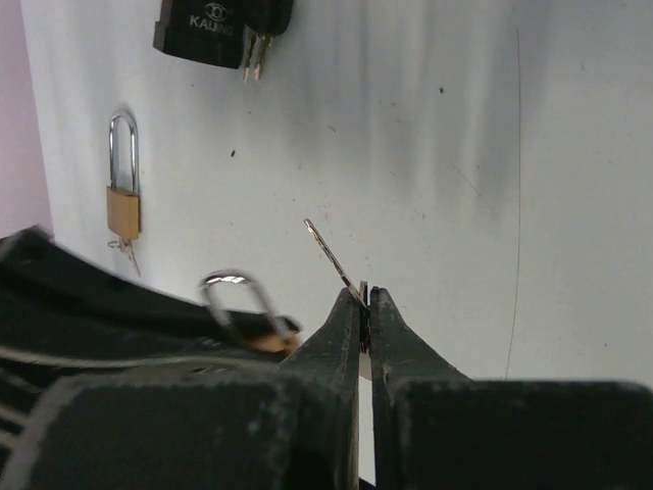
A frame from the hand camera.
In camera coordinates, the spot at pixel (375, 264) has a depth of 27.0 centimetres.
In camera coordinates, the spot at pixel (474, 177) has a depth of 21.7 centimetres.
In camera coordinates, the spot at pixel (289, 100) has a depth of 30.0 centimetres.
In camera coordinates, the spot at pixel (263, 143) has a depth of 32.4 centimetres.
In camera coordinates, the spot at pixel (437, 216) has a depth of 23.5 centimetres.
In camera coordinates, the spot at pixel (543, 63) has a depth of 18.7 centimetres.
